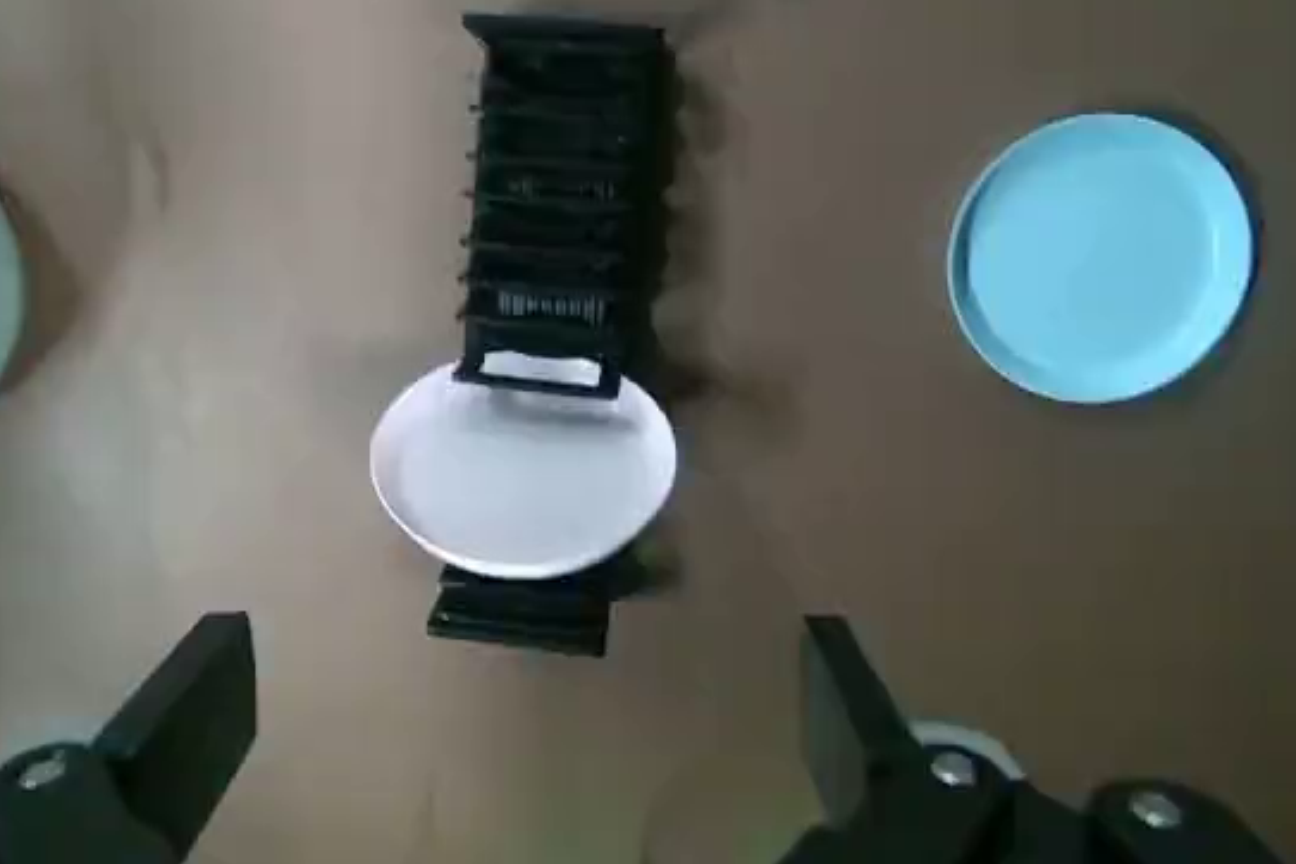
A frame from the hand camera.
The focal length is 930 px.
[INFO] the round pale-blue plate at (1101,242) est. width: 18.5 cm
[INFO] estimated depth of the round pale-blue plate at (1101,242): 59.8 cm
